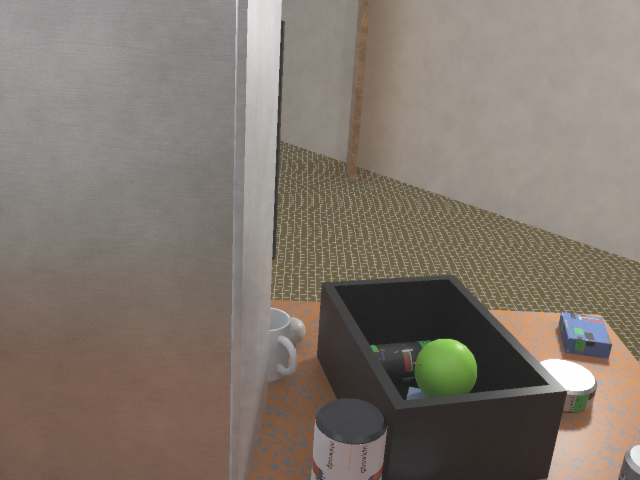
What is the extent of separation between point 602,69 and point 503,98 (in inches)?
20.04

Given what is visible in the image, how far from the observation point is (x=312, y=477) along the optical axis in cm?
74.8

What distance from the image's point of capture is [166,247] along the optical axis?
595mm

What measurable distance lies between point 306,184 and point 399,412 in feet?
10.592

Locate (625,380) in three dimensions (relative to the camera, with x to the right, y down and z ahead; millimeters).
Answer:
(442, 203, 1031)

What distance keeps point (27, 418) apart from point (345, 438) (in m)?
0.302

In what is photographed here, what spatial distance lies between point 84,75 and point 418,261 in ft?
8.412

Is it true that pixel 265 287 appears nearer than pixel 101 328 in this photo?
No

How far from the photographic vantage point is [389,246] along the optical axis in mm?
3164

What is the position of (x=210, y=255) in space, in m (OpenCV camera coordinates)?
(-0.091, 0.013, 0.595)

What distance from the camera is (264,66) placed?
65.1 cm

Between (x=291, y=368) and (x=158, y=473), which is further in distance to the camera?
(x=291, y=368)

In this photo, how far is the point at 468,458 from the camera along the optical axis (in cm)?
78.2

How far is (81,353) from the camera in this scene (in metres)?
0.639

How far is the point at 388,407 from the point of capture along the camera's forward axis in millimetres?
751

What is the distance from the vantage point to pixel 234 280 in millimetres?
615

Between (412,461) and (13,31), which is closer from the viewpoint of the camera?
(13,31)
